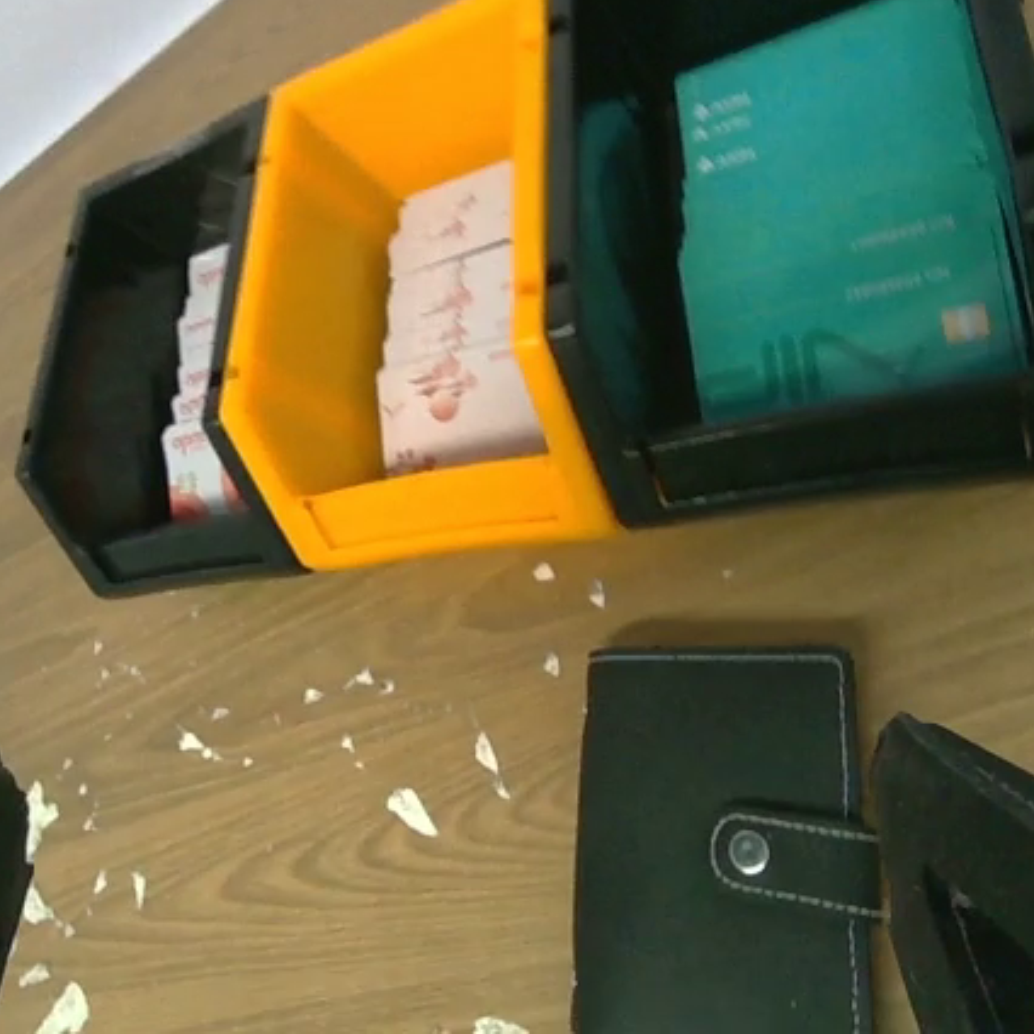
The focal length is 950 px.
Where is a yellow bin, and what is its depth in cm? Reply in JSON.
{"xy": [438, 98], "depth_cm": 34.4}
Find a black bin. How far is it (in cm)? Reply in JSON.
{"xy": [93, 474], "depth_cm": 40.2}
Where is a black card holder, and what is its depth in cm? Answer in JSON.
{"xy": [724, 850], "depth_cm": 23.8}
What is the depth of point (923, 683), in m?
0.24
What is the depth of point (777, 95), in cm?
30.7
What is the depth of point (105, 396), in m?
0.41
